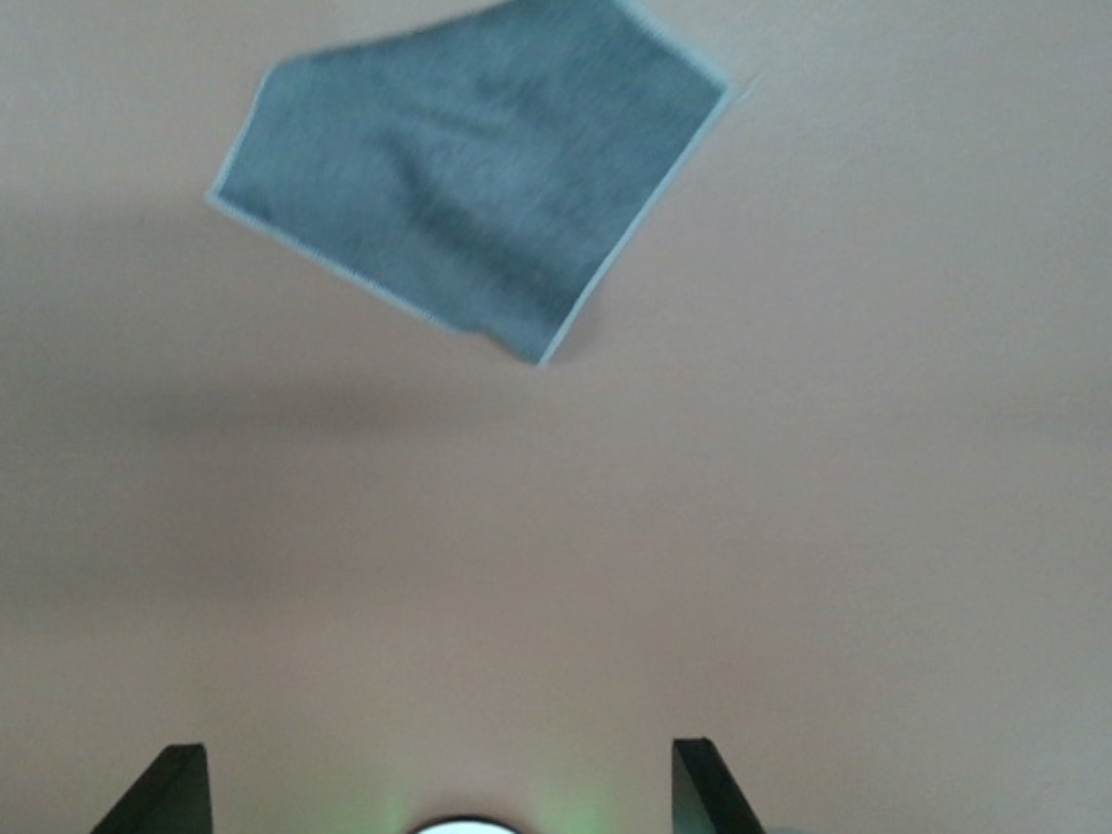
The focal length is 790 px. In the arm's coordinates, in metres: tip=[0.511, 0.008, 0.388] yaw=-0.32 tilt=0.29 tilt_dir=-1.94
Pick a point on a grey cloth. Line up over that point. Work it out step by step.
Grey cloth: pixel (465, 165)
Going straight down, the gripper lands at: (481, 324)
Offset right in the picture ~ -0.009 m
Offset up in the picture ~ 0.099 m
Picture right, in the arm's axes = (cos(yaw), sin(yaw)) = (cos(-0.32), sin(-0.32)) = (0.949, -0.315)
Picture up, in the arm's axes = (-sin(yaw), cos(yaw)) = (0.315, 0.949)
Move = offset right * picture right + offset up * picture up = -0.009 * (0.949, -0.315) + 0.099 * (0.315, 0.949) = (0.023, 0.097) m
Target = tip + move = (0.511, 0.008) + (0.023, 0.097) = (0.534, 0.105) m
Length of the move = sqrt(0.023**2 + 0.097**2) = 0.100 m
Already lined up (within 0.02 m)? 0.100 >= 0.02, so no
